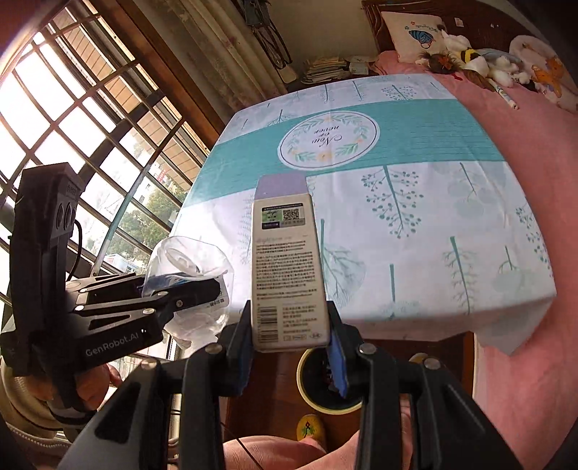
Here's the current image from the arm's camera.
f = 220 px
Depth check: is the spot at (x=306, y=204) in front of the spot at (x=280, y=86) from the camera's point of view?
Yes

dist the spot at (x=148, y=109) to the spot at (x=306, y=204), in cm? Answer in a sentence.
That's roughly 90.7 cm.

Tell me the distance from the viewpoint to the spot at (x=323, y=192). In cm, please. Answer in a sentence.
It's roughly 31.4 cm from the lens.

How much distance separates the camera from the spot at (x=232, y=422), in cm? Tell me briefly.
Looks like 77.0 cm.

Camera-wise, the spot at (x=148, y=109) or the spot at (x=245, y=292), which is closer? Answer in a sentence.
Pretty sure it's the spot at (x=245, y=292).

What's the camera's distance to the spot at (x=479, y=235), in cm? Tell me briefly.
Roughly 19.0 cm from the viewpoint.

